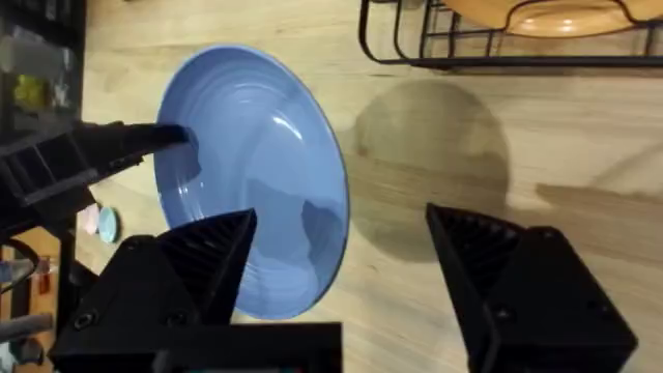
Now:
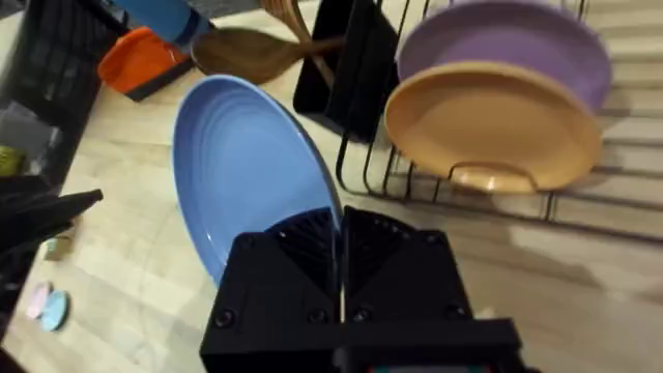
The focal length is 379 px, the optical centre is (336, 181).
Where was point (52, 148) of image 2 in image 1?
[69, 71]
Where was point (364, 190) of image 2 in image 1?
[396, 61]
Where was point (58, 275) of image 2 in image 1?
[102, 194]
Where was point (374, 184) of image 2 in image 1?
[408, 50]
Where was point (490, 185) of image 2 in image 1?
[566, 29]
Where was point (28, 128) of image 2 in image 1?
[40, 53]
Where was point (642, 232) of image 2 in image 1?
out of view
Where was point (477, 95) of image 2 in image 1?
out of view
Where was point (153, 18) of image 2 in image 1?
out of view
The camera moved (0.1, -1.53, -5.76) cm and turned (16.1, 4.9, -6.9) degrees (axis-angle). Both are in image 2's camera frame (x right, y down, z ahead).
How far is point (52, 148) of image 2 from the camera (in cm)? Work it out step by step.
Match in image 1: (69, 71)
Lens distortion: small
Without the rotation = (69, 71) rotated by (-16.1, -4.9, 6.9) degrees = (43, 144)
Disparity in x = 43 - 52 = -9 px, too small to triangulate
Estimated depth ≈ 180.3 cm
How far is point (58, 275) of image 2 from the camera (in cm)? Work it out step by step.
Match in image 1: (102, 194)
Lens distortion: small
Without the rotation = (102, 194) rotated by (-16.1, -4.9, 6.9) degrees = (37, 274)
Disparity in x = 37 - 58 = -21 px
Pixels from centre = 37 - 336 = -299 px
Depth = (focal length * move right - pixels from centre * move ahead) / disparity = (379 * 0.1 - (-299) * (-5.76)) / (-21) = (37.9 - 1722.24) / (-21) = -1684.34 / (-21) = 80.2 cm
